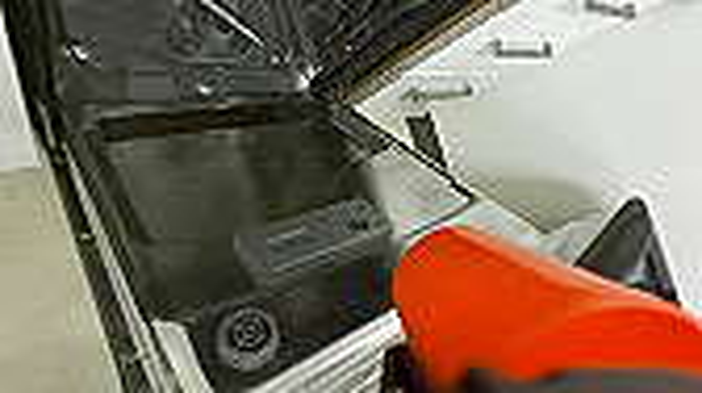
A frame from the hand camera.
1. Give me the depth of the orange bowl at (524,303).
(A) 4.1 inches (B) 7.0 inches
A
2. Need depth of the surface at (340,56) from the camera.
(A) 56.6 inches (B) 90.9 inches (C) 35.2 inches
C
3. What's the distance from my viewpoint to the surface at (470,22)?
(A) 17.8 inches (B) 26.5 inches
B
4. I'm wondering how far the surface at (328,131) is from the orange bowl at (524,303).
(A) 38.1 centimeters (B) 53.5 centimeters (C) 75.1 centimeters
C
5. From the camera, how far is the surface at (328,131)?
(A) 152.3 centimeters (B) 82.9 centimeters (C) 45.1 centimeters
B
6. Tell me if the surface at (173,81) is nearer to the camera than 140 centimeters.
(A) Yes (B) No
A
